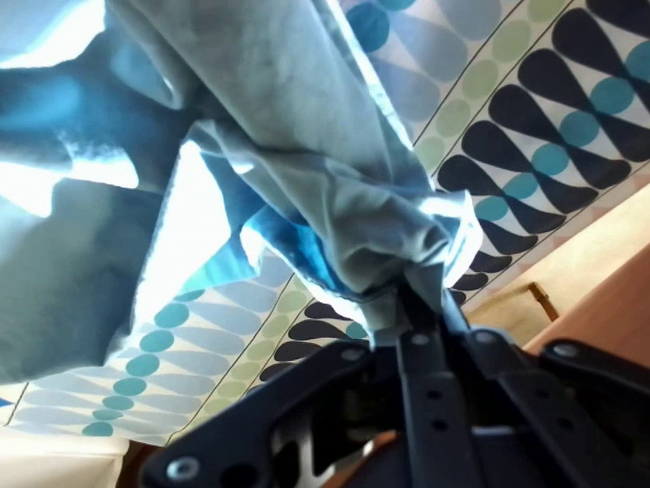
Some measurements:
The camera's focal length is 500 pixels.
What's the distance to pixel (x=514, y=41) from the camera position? About 20.4cm from the camera.
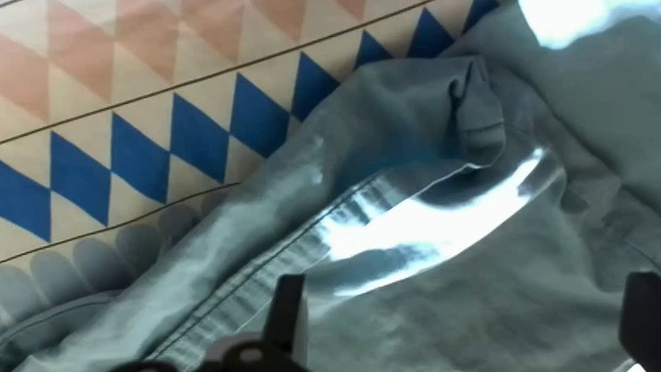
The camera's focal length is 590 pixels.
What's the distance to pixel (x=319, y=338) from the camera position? About 25.3cm from the camera.
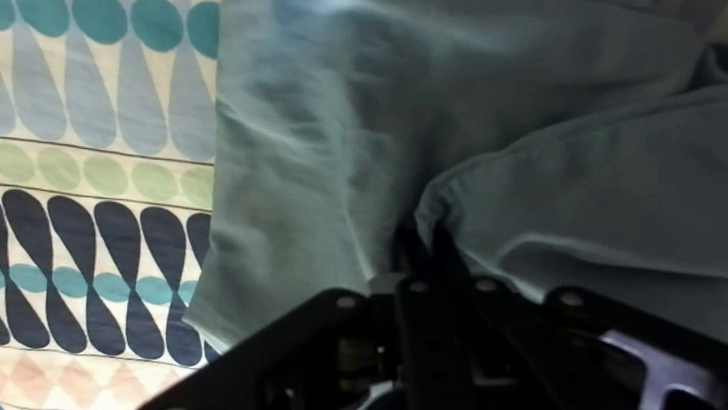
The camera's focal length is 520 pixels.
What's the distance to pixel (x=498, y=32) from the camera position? About 15.5cm from the camera.
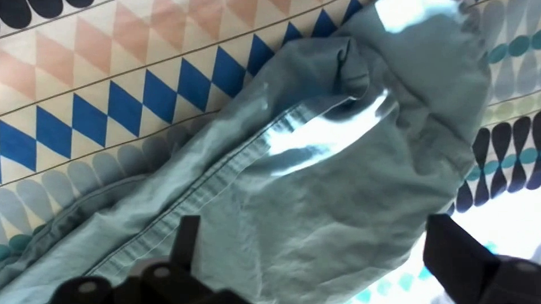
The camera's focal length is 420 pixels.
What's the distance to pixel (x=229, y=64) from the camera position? About 28.5cm from the camera.
